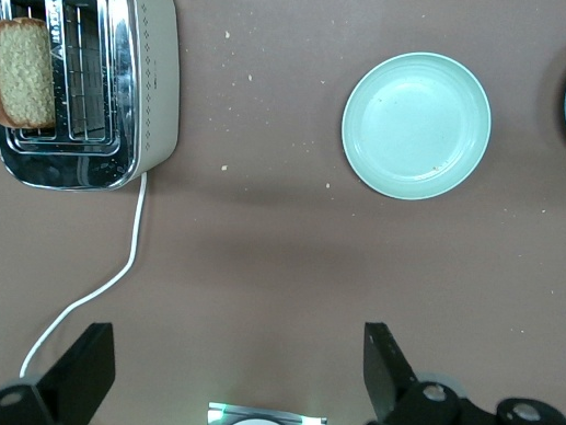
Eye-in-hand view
- Should you shift left or right to be lined up with the bread slice at column 14, row 68? Answer in a sentence.
- It's left for the bread slice at column 14, row 68.
- Is the gripper going to be short of the toaster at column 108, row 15 even after moving 10cm in the direction it points?
- yes
- On which side, left or right, of the fingers is the toaster? Answer in a sentence.
- I'm going with left.
